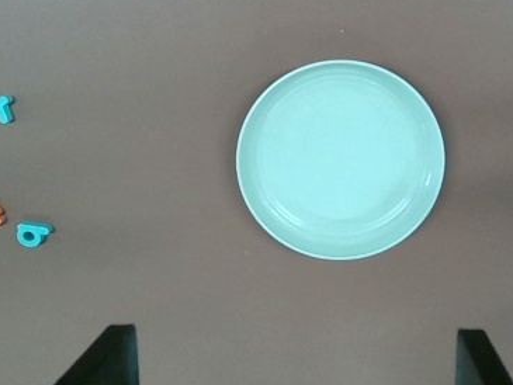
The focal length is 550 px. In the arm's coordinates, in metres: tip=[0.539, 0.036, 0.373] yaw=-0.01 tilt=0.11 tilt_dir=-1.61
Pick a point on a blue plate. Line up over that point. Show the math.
Blue plate: at (339, 144)
Going straight down, the gripper lands at: (323, 117)
Offset right in the image ≈ 0.014 m
Offset up in the image ≈ -0.027 m
Image right, in the arm's axes = (cos(yaw), sin(yaw)) = (cos(-0.01), sin(-0.01)) = (1.000, -0.010)
Image up, in the arm's axes = (-sin(yaw), cos(yaw)) = (0.010, 1.000)
Move = offset right * image right + offset up * image up = 0.014 * (1.000, -0.010) + (-0.027) * (0.010, 1.000) = (0.014, -0.027) m
Goal = tip + move = (0.539, 0.036) + (0.014, -0.027) = (0.553, 0.009) m
Length of the move = sqrt(0.014^2 + (-0.027)^2) = 0.030 m
Lined up to begin with (within 0.02 m)? 0.030 >= 0.02, so no
